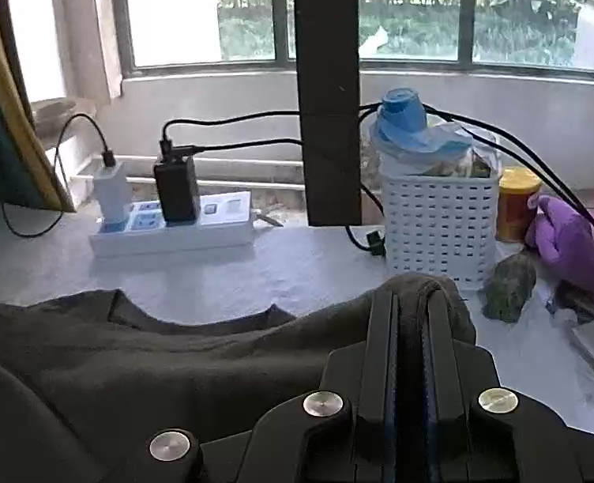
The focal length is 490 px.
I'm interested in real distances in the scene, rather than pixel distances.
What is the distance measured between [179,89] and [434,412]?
2123 mm

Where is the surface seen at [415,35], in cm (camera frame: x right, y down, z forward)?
(46.4, -83.6, 181.2)

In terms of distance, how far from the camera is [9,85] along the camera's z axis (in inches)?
19.19

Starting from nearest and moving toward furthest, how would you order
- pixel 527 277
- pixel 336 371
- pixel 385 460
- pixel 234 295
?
1. pixel 385 460
2. pixel 336 371
3. pixel 527 277
4. pixel 234 295

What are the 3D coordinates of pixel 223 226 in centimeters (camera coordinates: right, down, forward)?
(-7.7, -1.5, 50.8)

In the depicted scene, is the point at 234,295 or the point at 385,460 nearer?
the point at 385,460

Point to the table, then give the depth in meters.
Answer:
(292, 267), 0.475 meters

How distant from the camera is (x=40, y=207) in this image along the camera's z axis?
2.023 ft

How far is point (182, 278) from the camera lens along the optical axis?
1.576 ft

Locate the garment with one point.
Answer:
(16, 401)

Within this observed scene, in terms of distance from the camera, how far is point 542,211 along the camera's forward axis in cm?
43.1

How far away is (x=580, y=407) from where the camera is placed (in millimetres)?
283

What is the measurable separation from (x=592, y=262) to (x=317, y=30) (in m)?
0.343

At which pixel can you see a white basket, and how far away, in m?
(438, 220), 0.377 m

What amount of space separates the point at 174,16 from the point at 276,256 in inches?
71.76

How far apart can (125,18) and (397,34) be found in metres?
1.223

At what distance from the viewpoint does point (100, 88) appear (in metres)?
1.994

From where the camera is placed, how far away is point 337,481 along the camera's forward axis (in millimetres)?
68

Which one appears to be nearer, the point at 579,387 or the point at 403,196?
the point at 579,387

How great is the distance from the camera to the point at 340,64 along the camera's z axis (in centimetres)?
48.1
